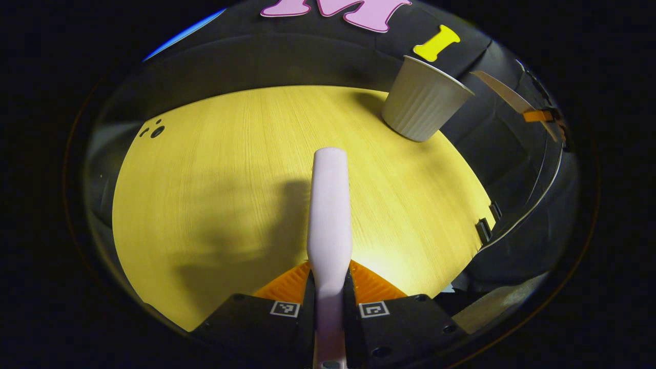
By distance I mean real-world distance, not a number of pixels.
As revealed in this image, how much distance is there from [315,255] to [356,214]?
0.337 ft

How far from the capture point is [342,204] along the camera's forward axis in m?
0.111

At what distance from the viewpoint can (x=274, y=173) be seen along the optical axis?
191mm

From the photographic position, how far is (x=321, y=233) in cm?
9.9

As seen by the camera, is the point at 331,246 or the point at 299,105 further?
the point at 299,105

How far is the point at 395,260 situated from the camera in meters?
0.166

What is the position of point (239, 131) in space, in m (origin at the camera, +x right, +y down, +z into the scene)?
(-0.135, -0.098, 0.212)

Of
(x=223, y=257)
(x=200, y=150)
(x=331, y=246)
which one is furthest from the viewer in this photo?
(x=200, y=150)

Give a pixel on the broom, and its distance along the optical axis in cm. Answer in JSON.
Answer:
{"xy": [329, 215], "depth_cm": 10.5}

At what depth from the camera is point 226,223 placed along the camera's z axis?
0.149m

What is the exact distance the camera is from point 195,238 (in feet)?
0.429

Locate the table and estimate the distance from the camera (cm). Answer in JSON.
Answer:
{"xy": [215, 173], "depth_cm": 17.3}

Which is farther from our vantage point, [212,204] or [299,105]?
[299,105]

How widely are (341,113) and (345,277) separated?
0.971 ft

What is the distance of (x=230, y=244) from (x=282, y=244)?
5.7 centimetres

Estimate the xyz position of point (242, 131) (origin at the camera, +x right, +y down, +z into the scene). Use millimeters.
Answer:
(-129, -97, 213)

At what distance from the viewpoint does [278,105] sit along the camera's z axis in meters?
0.259

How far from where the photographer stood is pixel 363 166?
224mm

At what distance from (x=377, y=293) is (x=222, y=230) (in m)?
0.160
